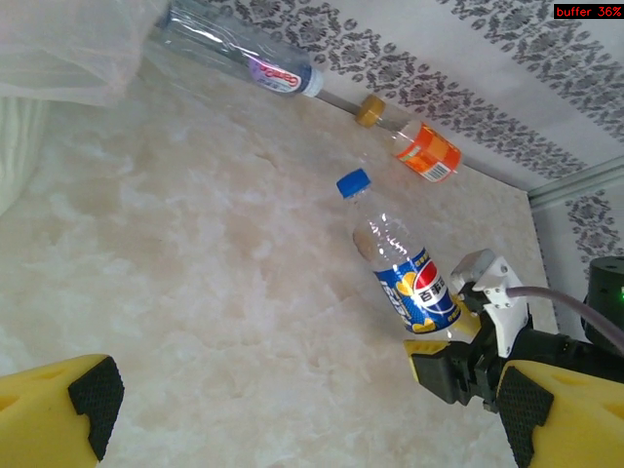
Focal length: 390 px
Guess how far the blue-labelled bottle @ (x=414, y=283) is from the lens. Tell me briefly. Somewhere near 0.360 m.
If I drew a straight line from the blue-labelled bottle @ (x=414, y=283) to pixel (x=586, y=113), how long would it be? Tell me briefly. About 0.451 m.
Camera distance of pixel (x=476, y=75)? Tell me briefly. Approximately 0.494 m.
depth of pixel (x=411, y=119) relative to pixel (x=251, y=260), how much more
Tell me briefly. Something like 0.197 m.
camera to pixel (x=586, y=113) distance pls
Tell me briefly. Approximately 0.574 m.
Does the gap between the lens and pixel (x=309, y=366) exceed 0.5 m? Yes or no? no
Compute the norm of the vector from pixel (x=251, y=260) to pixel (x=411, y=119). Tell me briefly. It comes to 0.350 m.
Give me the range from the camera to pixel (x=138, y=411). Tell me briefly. 0.283 m, roughly.
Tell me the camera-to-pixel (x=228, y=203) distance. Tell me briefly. 0.378 m.
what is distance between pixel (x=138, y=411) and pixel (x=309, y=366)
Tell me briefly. It comes to 0.158 m.
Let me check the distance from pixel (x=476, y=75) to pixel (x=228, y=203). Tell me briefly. Around 0.364 m, point to point.
